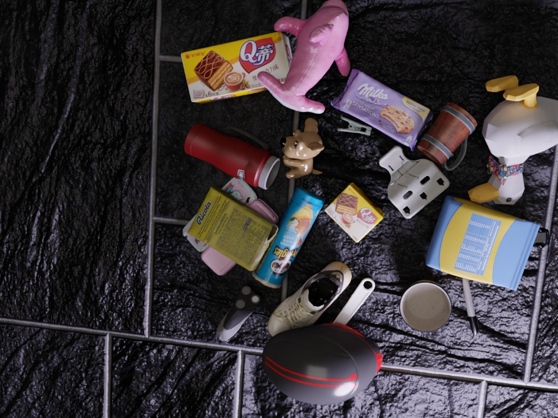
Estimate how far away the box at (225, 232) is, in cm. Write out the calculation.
Opposite edges: (204, 199), (263, 257)
Real size across the view: about 19.1 cm
Size in the image = sqrt((263 - 204)^2 + (257 - 199)^2) = 83 px
Focal length: about 530 px
Depth = focal length * real size / size in the image = 530 * 19.1 / 83 = 122.0 cm
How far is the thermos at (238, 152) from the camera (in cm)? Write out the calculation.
Opposite edges: (187, 133), (277, 175)
Real size across the view: about 22.0 cm
Size in the image = sqrt((277 - 187)^2 + (175 - 133)^2) = 99 px
Depth = focal length * real size / size in the image = 530 * 22.0 / 99 = 117.8 cm
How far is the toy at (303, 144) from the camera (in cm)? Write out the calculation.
Opposite edges: (307, 118), (307, 175)
Real size across the view: about 12.4 cm
Size in the image = 175 - 118 = 57 px
Depth = focal length * real size / size in the image = 530 * 12.4 / 57 = 115.3 cm
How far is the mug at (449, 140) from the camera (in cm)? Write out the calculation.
Opposite edges: (467, 111), (432, 161)
Real size across the view: about 12.9 cm
Size in the image = sqrt((467 - 432)^2 + (161 - 111)^2) = 61 px
Depth = focal length * real size / size in the image = 530 * 12.9 / 61 = 112.1 cm
